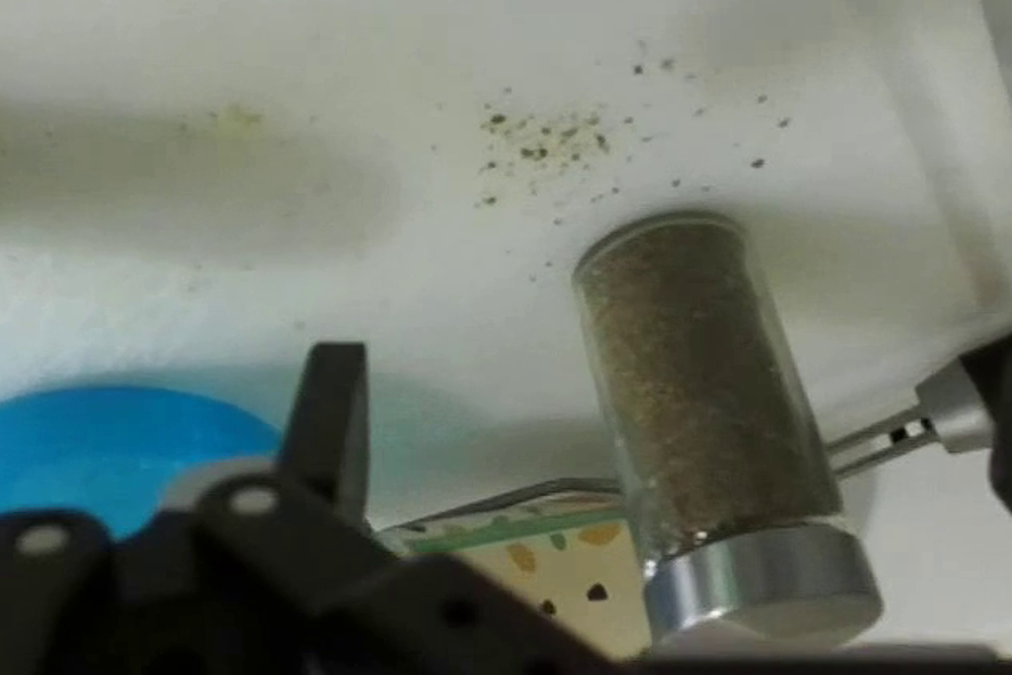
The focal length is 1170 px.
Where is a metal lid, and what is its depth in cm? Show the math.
Position in the image: (771, 587)
Endpoints: (646, 609), (874, 578)
Size in pixels = √((874 − 646)² + (609 − 578)²) = 230 px
Actual size ≈ 4.3 cm
Distance = focal length × actual size ÷ size in pixels = 1170 × 4.3 ÷ 230 = 21.9 cm
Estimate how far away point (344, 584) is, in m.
0.096
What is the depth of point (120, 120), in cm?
21.5
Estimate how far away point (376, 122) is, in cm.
22.4
